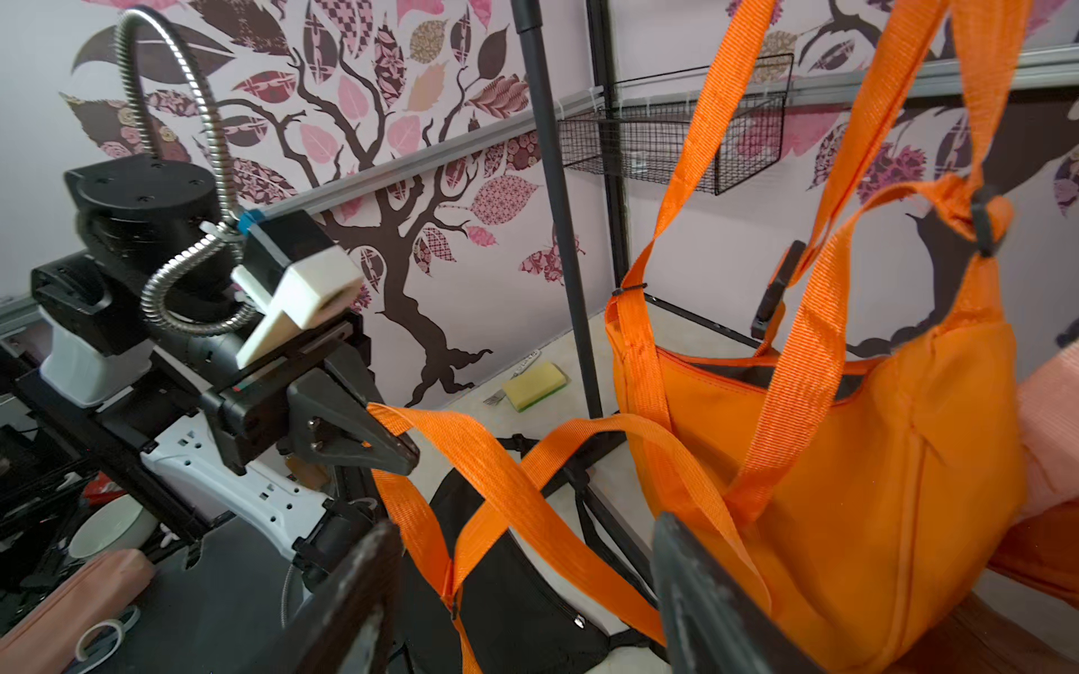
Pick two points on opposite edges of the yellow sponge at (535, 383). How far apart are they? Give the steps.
Actual size ≈ 11.9 cm
Opposite edges: (508, 399), (559, 370)
Size in the image = √((559 - 508)² + (399 - 370)²) = 59 px
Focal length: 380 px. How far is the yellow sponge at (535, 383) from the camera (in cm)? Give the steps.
Distance = focal length × actual size / size in the image = 380 × 11.9 / 59 = 76.6 cm
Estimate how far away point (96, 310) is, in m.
0.24
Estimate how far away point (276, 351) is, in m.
0.22
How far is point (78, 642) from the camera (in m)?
0.49
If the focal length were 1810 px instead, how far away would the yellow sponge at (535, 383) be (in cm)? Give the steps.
Distance = focal length × actual size / size in the image = 1810 × 11.9 / 59 = 365.1 cm
